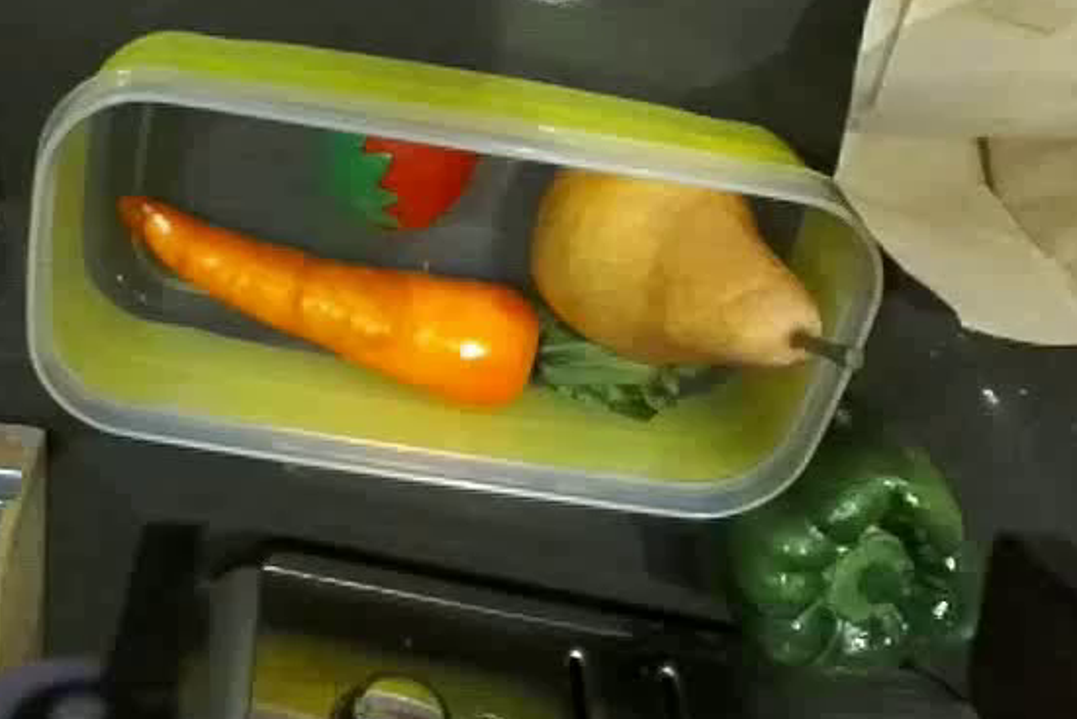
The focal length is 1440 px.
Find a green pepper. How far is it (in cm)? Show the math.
Position in the image: (852, 551)
Edges: (730, 569), (960, 520)
Span in pixels = sqrt((960 - 730)^2 + (569 - 520)^2) = 235 px
Physical span ≈ 7.1 cm
Depth = focal length * physical span / span in pixels = 1440 * 7.1 / 235 = 43.5 cm
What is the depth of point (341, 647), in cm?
49.8
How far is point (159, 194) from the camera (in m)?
0.46
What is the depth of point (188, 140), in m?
0.45
